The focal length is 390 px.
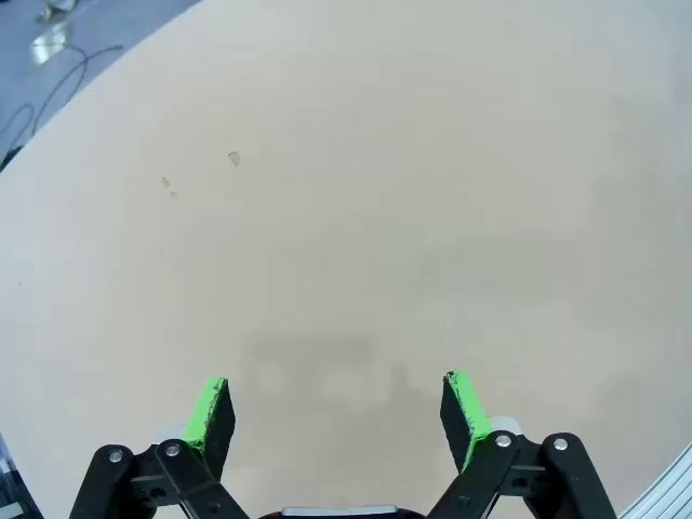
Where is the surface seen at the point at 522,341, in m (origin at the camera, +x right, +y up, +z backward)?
(0.122, -0.048, -0.235)

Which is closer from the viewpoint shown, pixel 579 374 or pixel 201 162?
pixel 579 374

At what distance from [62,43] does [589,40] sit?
7.759 feet

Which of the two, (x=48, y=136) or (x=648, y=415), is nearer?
(x=648, y=415)

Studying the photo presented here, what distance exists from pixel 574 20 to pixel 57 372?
21.95 inches

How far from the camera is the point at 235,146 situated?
275 mm

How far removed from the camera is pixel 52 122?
30.5 cm

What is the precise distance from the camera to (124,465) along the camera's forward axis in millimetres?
84

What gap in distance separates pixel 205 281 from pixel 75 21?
2.32m

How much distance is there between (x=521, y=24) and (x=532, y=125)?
0.11 metres

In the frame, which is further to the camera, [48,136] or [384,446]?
[48,136]

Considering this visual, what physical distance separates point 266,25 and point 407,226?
215 millimetres

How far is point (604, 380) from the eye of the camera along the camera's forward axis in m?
0.22

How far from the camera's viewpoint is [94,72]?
1.41 m

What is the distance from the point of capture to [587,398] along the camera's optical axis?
0.734ft

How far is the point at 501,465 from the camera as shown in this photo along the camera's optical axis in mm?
85

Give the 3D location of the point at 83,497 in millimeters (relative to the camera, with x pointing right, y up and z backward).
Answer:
(-63, -58, -71)

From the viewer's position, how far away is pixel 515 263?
0.24 meters

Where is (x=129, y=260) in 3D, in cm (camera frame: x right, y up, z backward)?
(-15.9, 0.6, -27.2)

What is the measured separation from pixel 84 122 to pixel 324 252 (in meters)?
0.27

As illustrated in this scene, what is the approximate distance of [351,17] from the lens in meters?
0.28
